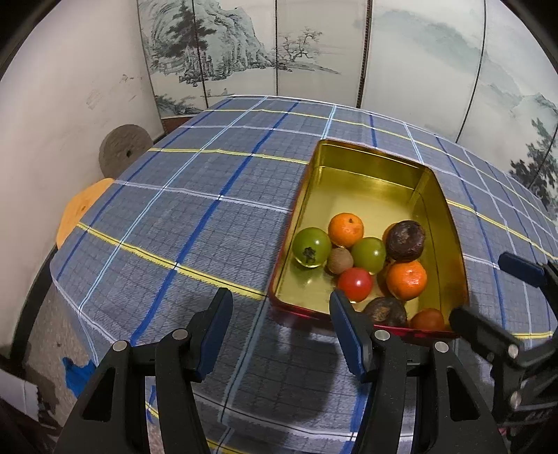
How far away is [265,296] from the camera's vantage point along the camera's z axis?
191 millimetres

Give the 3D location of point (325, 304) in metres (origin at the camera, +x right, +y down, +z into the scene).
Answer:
(0.041, 0.061, 0.183)

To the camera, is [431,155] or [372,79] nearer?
[431,155]

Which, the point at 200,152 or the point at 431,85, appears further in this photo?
the point at 431,85

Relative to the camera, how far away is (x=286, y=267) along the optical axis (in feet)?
0.67

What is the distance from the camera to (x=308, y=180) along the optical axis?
0.761 feet

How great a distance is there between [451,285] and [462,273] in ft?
0.06

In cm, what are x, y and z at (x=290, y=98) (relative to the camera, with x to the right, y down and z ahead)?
(3.4, -41.0, 54.2)

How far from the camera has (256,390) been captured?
0.14 metres

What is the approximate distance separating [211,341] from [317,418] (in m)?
0.12

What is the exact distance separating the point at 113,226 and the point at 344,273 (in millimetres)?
309

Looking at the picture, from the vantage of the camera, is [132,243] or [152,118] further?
[152,118]

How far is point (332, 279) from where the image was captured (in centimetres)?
19.9

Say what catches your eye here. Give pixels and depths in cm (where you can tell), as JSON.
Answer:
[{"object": "white wall", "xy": [70, 104]}, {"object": "blue plaid tablecloth", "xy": [174, 227], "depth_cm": 24.1}, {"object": "painted folding screen", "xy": [279, 52], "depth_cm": 80.1}, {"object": "red tomato", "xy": [355, 284], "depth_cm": 16.8}, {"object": "grey disc", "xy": [122, 148], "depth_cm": 109.4}, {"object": "gold tin", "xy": [366, 152], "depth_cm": 26.5}]

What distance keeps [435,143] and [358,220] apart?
1.470ft

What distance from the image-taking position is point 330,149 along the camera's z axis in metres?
0.28

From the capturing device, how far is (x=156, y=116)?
131.4 cm

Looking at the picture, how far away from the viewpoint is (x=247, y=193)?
27.6 centimetres
